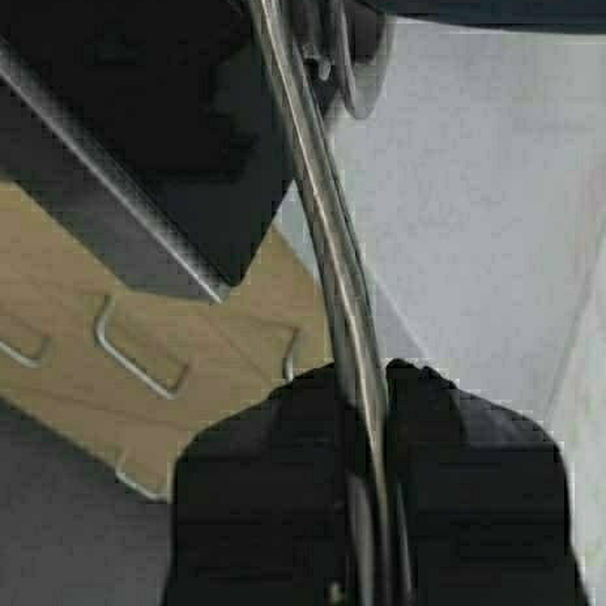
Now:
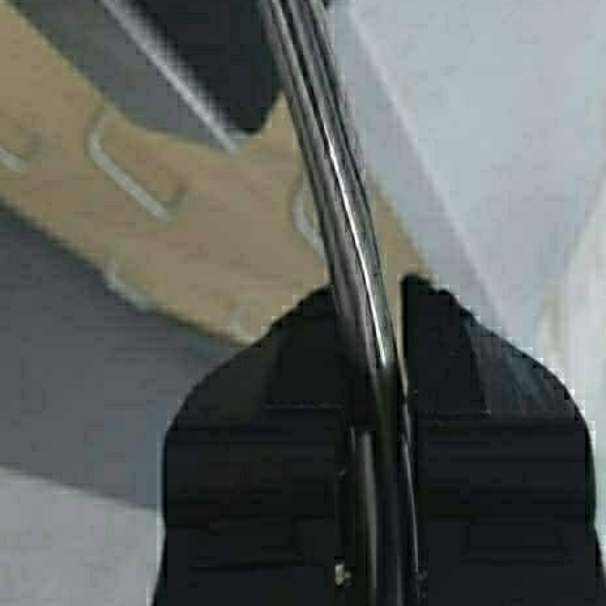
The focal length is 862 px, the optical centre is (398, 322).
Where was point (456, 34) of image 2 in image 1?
[411, 198]
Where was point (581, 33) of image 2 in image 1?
[532, 194]
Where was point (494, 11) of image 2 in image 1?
[445, 178]
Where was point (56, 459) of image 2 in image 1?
out of view
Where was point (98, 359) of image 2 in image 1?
[109, 557]
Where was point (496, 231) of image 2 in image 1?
[474, 375]
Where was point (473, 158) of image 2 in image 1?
[441, 307]
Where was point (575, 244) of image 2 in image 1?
[556, 388]
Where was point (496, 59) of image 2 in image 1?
[453, 219]
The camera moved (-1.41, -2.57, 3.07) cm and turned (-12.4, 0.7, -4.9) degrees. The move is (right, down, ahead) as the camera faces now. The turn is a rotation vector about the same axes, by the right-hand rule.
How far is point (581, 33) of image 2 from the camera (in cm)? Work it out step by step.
Match in image 1: (532, 194)
Lens distortion: small
With the camera's turn undone = (532, 194) rotated by (12.4, -0.7, 4.9) degrees = (548, 7)
Disparity in x = 548 - 581 = -33 px
Pixels from centre = 548 - 398 = 150 px
Depth = (focal length * move right - pixels from centre * move ahead) / disparity = (862 * (-1.41) - 150 * 3.07) / (-33) = (-1215.42 - 460.5) / (-33) = -1675.92 / (-33) = 50.8 cm
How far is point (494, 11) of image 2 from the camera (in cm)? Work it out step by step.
Match in image 1: (445, 178)
Lens distortion: small
With the camera's turn undone = (445, 178) rotated by (12.4, -0.7, 4.9) degrees = (458, -19)
Disparity in x = 458 - 494 = -36 px
Pixels from centre = 458 - 398 = 60 px
Depth = (focal length * move right - pixels from centre * move ahead) / disparity = (862 * (-1.41) - 60 * 3.07) / (-36) = (-1215.42 - 184.2) / (-36) = -1399.62 / (-36) = 38.9 cm
